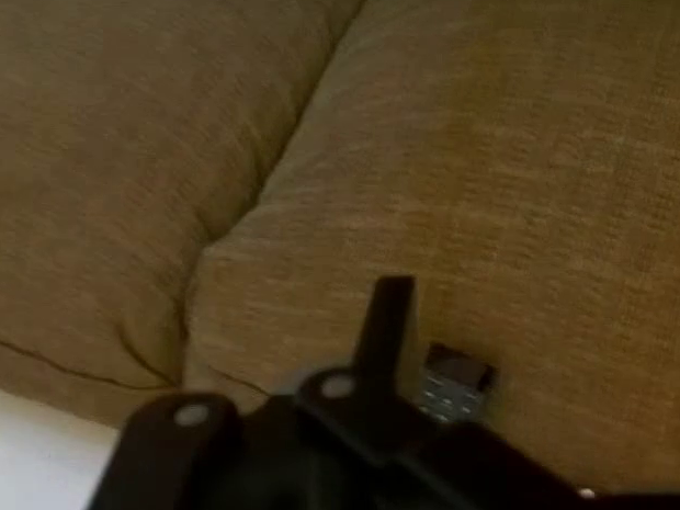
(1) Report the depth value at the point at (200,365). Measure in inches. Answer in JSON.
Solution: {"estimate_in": 24.8}
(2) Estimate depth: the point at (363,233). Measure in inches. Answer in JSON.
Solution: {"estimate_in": 21.7}
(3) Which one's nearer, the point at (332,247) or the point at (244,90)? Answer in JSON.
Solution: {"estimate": "point at (332,247)"}
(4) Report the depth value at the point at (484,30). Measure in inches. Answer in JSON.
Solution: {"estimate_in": 23.7}
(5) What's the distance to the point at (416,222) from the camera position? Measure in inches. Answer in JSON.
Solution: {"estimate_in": 21.0}
